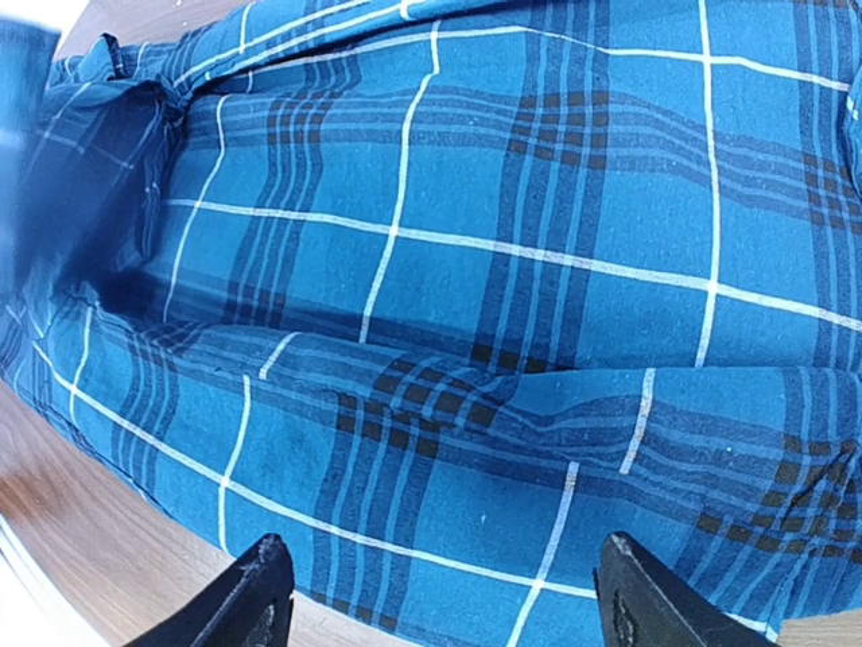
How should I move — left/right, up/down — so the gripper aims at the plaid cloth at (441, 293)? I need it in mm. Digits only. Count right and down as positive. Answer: (-1, -27)
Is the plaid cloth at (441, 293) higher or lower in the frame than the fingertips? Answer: Higher.
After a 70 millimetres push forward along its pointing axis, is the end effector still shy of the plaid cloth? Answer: Yes.
